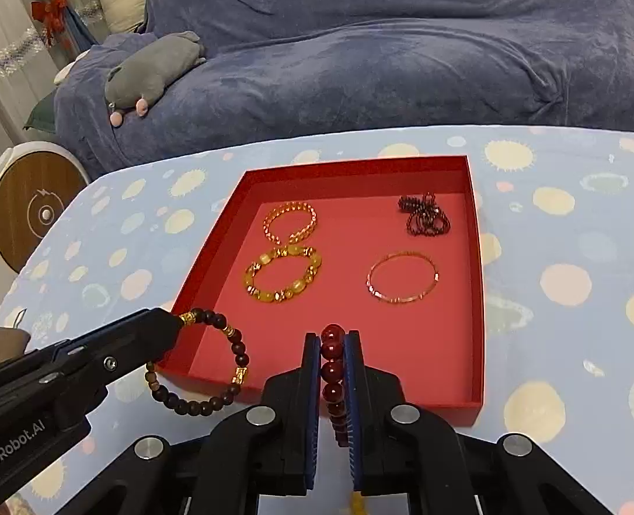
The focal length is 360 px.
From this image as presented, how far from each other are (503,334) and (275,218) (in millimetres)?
264

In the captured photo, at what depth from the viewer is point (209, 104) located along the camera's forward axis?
94.2 cm

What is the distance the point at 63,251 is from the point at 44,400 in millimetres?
580

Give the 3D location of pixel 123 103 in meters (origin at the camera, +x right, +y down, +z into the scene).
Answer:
(-0.666, -0.521, 1.029)

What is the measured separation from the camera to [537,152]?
364 millimetres

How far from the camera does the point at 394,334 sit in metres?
0.27

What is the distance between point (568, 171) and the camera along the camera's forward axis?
0.33 m

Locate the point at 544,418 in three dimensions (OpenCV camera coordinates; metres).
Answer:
(0.153, 0.110, 0.192)

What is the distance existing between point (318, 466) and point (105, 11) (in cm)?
210.1

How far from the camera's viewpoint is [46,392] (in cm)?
7.1

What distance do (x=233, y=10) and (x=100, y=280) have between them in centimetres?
127.1

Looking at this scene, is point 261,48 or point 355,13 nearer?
point 355,13

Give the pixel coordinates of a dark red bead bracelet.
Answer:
[333,369]

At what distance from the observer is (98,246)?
19.06 inches

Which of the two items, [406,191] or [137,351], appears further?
[406,191]

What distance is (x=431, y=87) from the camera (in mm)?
761

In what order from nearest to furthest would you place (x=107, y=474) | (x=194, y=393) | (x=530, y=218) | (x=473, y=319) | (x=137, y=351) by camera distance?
(x=107, y=474) → (x=137, y=351) → (x=473, y=319) → (x=194, y=393) → (x=530, y=218)

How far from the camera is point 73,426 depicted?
7.7 cm
